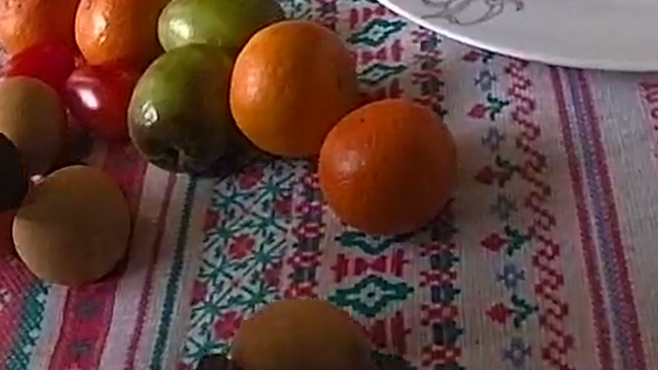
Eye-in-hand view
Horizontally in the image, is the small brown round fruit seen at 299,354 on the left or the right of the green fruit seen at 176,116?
right
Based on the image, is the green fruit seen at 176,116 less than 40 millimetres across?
Yes.
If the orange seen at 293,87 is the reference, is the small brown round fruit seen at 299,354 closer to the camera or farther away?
closer
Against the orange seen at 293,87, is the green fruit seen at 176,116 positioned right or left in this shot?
left
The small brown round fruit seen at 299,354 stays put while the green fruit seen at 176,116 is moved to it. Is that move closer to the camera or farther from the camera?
closer
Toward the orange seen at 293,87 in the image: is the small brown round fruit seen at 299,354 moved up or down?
up
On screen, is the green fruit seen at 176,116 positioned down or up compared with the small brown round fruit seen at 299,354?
up
